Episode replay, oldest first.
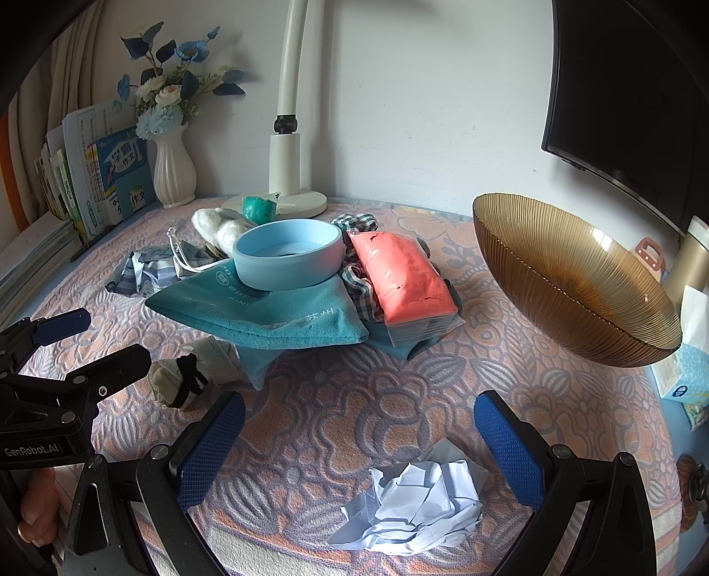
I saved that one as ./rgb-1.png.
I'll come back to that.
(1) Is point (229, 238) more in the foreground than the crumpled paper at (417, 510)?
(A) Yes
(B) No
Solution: (B) No
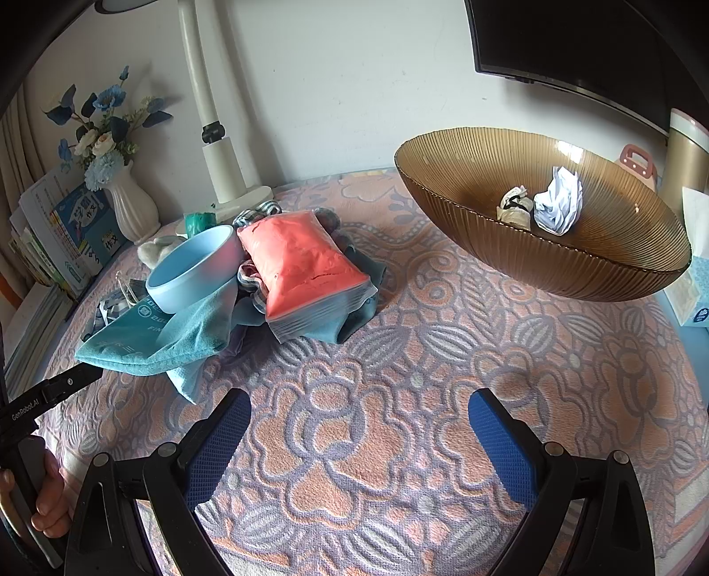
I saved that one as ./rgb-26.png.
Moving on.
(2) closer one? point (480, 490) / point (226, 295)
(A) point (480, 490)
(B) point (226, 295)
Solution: (A) point (480, 490)
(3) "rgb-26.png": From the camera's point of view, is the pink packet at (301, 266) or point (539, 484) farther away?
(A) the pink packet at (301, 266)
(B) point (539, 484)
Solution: (A) the pink packet at (301, 266)
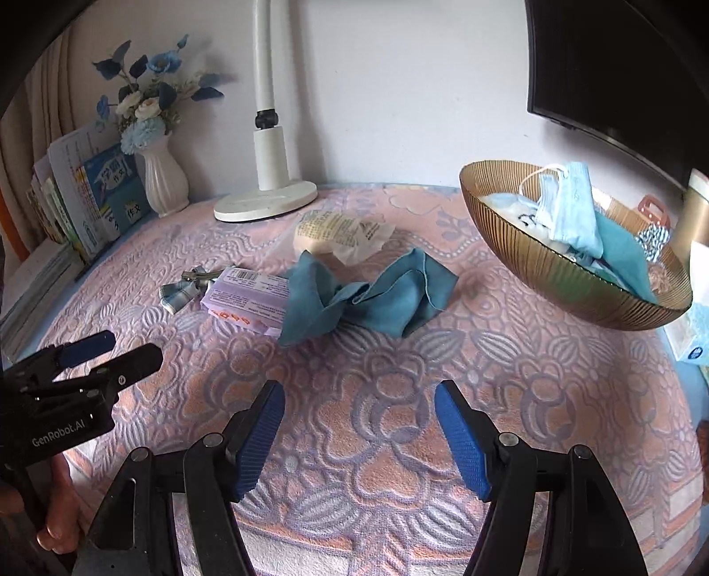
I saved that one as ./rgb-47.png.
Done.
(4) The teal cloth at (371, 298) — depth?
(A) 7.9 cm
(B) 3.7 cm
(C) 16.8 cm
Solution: (C) 16.8 cm
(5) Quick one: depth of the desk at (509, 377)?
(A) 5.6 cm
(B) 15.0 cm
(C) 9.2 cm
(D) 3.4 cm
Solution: (B) 15.0 cm
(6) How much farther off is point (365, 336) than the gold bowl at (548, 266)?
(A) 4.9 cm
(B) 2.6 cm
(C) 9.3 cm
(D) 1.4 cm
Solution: (A) 4.9 cm
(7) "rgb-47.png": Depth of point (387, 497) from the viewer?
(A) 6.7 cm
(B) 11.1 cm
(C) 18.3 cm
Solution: (B) 11.1 cm
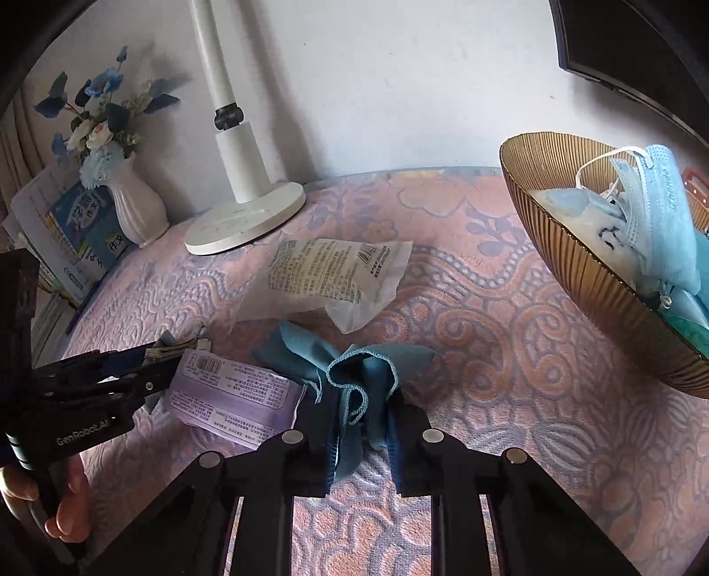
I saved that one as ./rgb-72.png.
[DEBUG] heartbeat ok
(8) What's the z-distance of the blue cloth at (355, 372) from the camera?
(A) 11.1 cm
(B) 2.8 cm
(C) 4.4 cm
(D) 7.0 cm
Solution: (A) 11.1 cm
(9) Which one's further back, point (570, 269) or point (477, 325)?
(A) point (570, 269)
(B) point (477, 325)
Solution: (B) point (477, 325)
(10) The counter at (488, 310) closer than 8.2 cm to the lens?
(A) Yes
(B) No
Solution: (B) No
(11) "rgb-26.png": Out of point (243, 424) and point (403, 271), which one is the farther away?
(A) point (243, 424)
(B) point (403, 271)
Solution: (B) point (403, 271)
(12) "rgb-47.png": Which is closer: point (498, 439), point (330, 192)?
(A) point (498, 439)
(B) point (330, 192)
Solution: (A) point (498, 439)
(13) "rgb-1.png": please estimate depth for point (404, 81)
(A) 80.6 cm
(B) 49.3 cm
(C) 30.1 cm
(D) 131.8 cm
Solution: (C) 30.1 cm
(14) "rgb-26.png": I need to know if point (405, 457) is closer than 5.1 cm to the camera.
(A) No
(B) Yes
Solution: (A) No
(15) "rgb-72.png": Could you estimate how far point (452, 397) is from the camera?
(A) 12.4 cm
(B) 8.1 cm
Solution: (A) 12.4 cm
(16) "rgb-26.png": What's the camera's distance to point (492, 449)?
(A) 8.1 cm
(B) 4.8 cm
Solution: (A) 8.1 cm
